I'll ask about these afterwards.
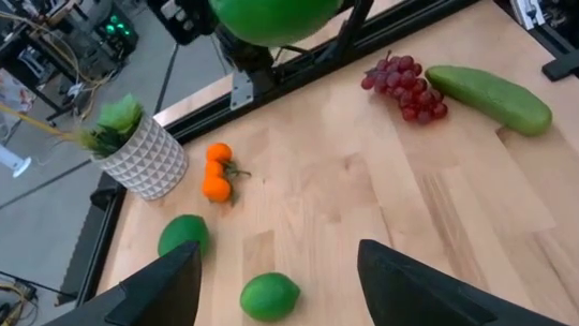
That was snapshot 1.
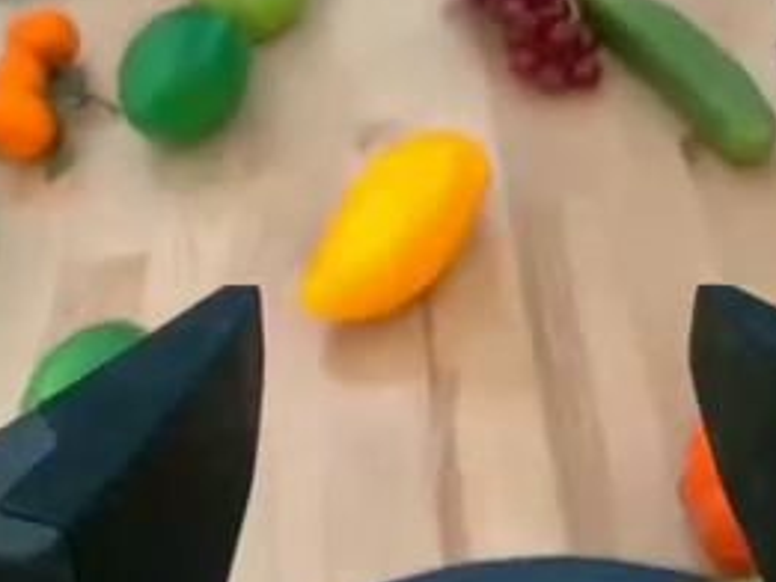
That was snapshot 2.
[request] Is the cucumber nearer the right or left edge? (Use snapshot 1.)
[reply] right
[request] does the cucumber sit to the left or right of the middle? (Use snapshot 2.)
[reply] right
